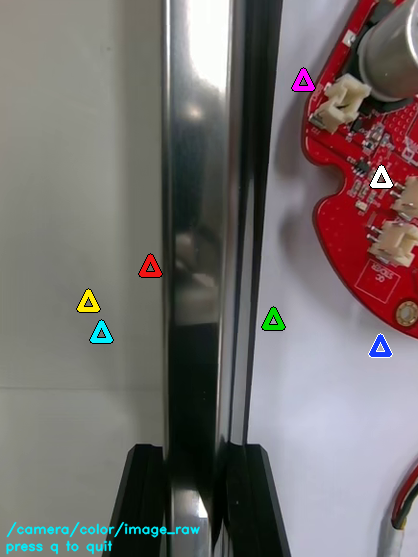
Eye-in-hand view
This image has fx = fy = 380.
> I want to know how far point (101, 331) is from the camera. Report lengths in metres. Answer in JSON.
{"result_m": 0.105}
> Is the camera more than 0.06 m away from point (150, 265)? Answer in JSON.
{"result": true}
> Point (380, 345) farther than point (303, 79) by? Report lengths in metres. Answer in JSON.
{"result_m": 0.024}
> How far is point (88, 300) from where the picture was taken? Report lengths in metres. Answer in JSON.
{"result_m": 0.102}
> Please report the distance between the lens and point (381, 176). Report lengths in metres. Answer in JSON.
{"result_m": 0.085}
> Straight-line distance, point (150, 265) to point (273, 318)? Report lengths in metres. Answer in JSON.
{"result_m": 0.037}
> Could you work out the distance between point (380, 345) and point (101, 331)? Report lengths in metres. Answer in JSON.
{"result_m": 0.080}
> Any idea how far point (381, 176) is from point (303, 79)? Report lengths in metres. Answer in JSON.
{"result_m": 0.029}
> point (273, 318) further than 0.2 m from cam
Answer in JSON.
{"result": false}
